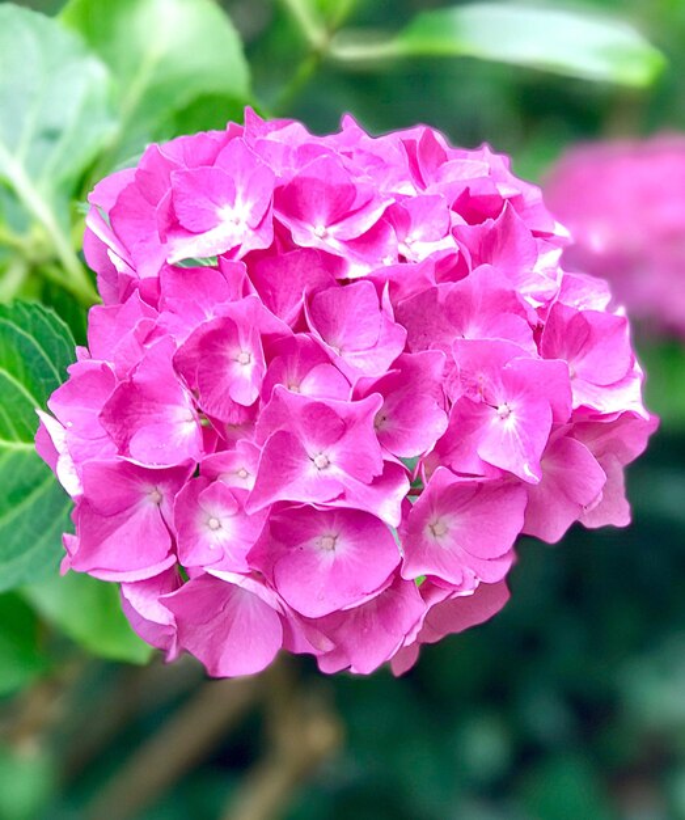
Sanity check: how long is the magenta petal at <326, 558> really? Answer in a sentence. I'd put the magenta petal at <326, 558> at 1.5 inches.
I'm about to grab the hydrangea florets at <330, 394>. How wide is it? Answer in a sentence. I'd say 6.2 inches.
